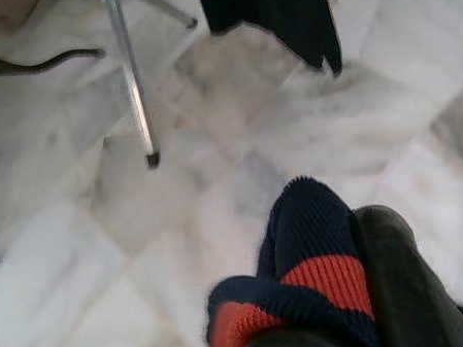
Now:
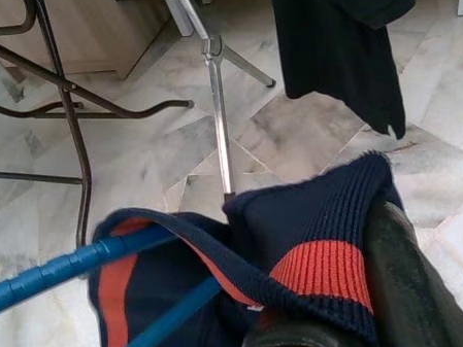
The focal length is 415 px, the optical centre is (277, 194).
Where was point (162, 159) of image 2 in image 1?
[72, 119]
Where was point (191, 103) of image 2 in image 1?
[101, 52]
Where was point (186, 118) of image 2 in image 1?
[97, 70]
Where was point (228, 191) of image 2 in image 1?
[150, 151]
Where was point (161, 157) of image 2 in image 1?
[71, 117]
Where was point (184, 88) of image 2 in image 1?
[92, 34]
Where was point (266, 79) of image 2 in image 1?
[186, 18]
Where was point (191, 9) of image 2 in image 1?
out of view
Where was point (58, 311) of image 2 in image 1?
out of view
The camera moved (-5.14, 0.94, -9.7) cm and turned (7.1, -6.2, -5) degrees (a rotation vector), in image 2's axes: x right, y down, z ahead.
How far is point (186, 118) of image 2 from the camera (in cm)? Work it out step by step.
Same point in image 1: (97, 70)
Lens distortion: small
Without the rotation = (97, 70) rotated by (-7.1, 6.2, 5) degrees = (161, 116)
Parallax in x = 161 - 186 = -25 px
Pixels from centre = 161 - 277 = -116 px
Depth = (focal length * move right - pixels from centre * move ahead) / parallax = (415 * (-5.14) - (-116) * (-9.7)) / (-25) = (-2133.1 - 1125.2) / (-25) = -3258.3 / (-25) = 130.3 cm
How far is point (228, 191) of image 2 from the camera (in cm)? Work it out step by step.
Same point in image 1: (150, 151)
Lens distortion: small
Without the rotation = (150, 151) rotated by (-7.1, 6.2, 5) degrees = (200, 194)
Parallax in x = 200 - 228 = -28 px
Pixels from centre = 200 - 277 = -77 px
Depth = (focal length * move right - pixels from centre * move ahead) / parallax = (415 * (-5.14) - (-77) * (-9.7)) / (-28) = (-2133.1 - 746.9) / (-28) = -2880 / (-28) = 102.9 cm
